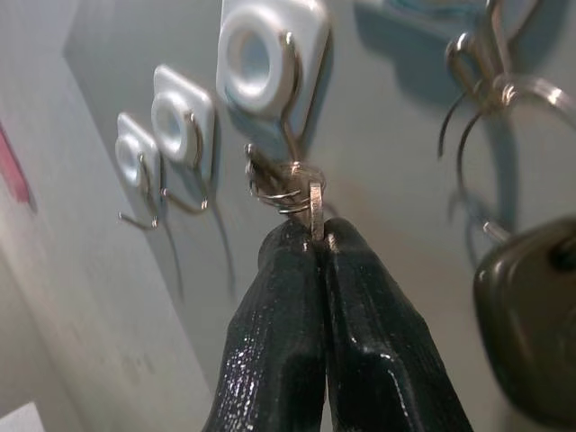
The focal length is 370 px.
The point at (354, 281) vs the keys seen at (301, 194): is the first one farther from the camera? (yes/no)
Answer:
No.
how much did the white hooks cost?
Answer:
i can't tell what the hooks cost from a photo.
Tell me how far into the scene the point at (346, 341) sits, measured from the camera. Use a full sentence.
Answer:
From where the picture was taken, the point at (346, 341) is about 6 centimetres away.
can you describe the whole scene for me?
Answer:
several white hook mounts with metal hooks are fixed in a row on a grey surface. a pair of black gripper fingers reaches in from the bottom and meets some metal rings hanging from one of the hooks. on the right, another metal ring and a dark rounded object are partly in view.
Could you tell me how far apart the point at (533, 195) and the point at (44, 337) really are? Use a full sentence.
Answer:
The straight-line distance between the point at (533, 195) and the point at (44, 337) is 117 centimetres.
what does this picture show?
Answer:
it shows a black gripper at some metal rings hanging from a hook, with more hooks on the same grey surface.
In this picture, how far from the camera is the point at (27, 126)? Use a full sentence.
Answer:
The point at (27, 126) has a depth from the camera of 40 centimetres.
